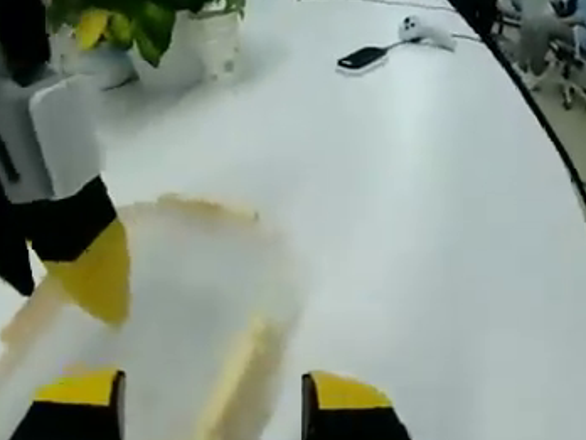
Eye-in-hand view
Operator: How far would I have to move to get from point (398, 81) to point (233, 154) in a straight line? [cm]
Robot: 28.1
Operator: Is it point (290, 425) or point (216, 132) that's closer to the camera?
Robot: point (290, 425)
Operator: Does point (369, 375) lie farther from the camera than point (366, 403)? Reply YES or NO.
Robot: YES.
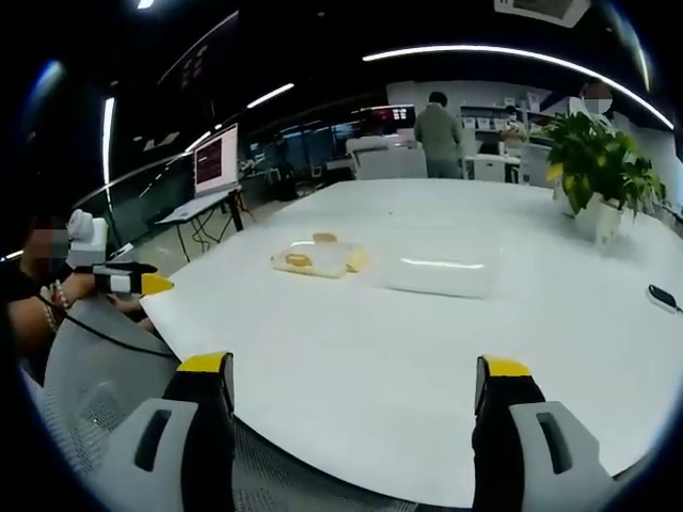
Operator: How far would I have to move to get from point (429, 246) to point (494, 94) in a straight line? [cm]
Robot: 574.8
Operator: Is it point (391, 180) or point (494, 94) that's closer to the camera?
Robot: point (391, 180)
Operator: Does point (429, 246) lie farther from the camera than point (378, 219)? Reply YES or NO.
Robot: NO.
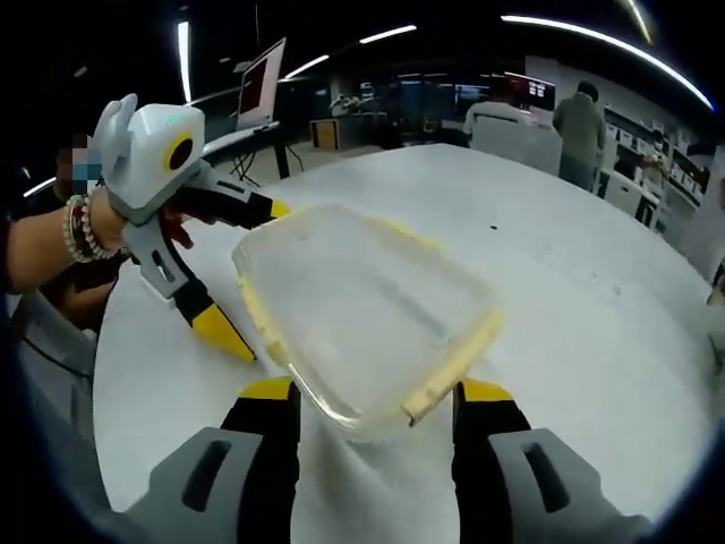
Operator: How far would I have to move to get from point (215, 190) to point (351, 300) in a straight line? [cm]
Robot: 14.8
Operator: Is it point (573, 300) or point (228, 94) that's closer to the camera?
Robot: point (573, 300)
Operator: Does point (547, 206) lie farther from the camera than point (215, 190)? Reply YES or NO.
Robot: YES.
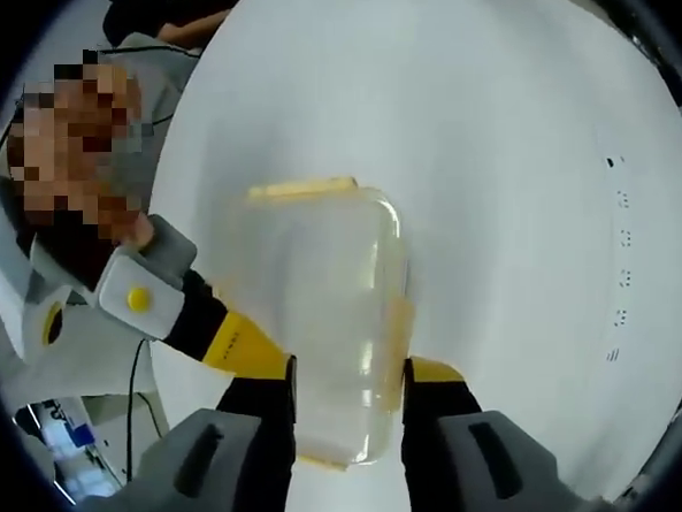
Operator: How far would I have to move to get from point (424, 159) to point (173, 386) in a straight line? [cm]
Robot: 41.7
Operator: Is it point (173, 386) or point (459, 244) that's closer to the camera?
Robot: point (459, 244)
